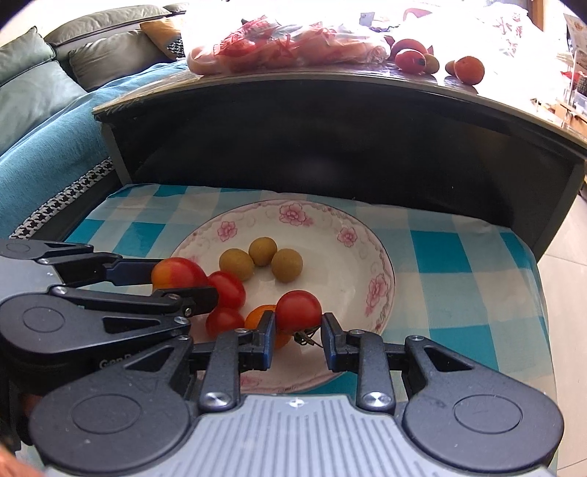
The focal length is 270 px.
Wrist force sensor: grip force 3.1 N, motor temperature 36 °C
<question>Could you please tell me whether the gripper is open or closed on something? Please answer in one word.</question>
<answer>Closed</answer>
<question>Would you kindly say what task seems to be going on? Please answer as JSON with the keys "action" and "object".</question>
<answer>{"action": "gripping", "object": "small red tomato"}</answer>
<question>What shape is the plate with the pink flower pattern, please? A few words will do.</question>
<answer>Round, like a circle</answer>
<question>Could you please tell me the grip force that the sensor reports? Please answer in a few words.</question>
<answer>3.1 N</answer>
<question>What's the distance between the point at (504, 141) and the cherry tomato located at (298, 311) in millimeters? Roughly is fine.</question>
<answer>Somewhere around 247 mm.</answer>
<question>What depth would a depth sensor at the camera report for the floral plate located at (378, 290) in millimeters? Roughly is fine.</question>
<answer>188 mm from the camera.</answer>
